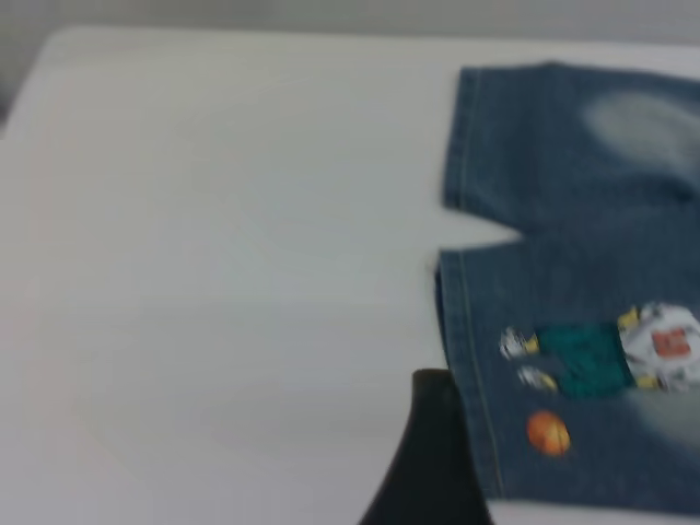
Out of the point at (606, 302) and the point at (375, 118), the one further from the camera is the point at (375, 118).
distance from the point at (560, 276) to the point at (483, 247) is roughly 64mm
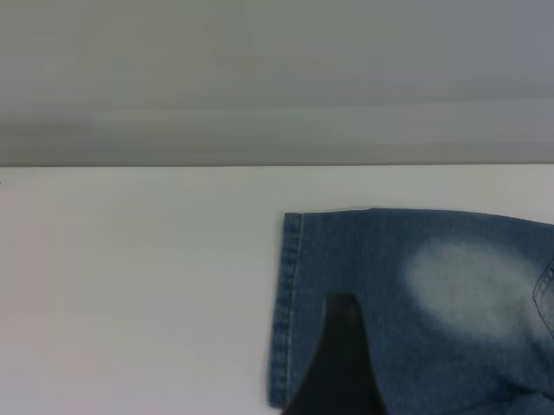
distance from the point at (325, 178) to the point at (200, 399) is roughly 255mm
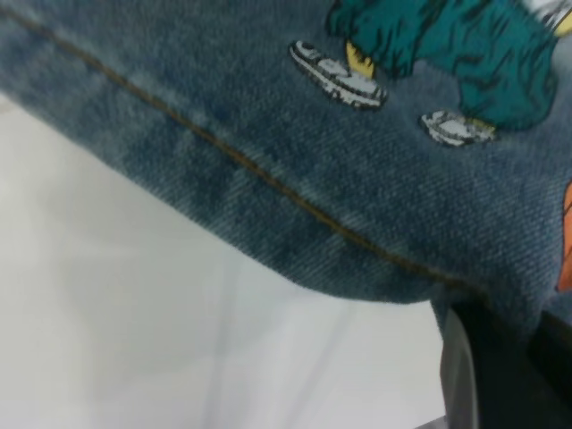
distance from the point at (476, 305) to the point at (532, 374) is roughly 26mm
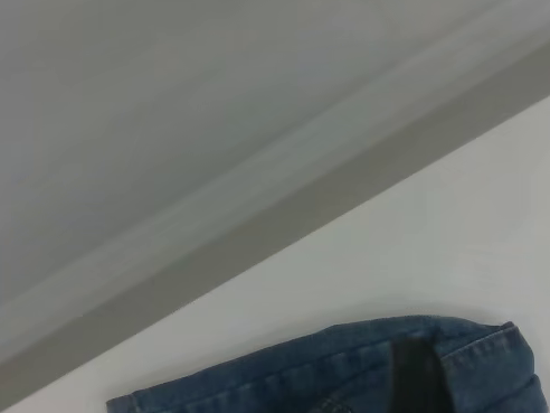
distance from the point at (429, 144) to the point at (28, 341) is roughly 343mm
